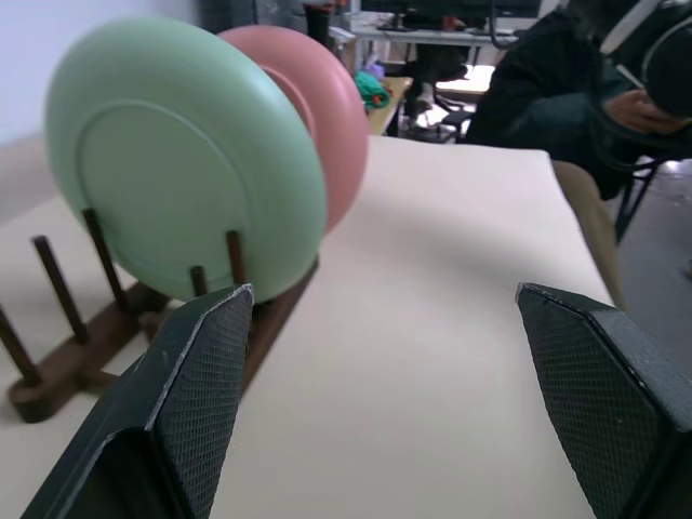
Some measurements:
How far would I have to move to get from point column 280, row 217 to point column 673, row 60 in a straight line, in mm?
It's about 267 mm.
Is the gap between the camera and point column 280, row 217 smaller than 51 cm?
yep
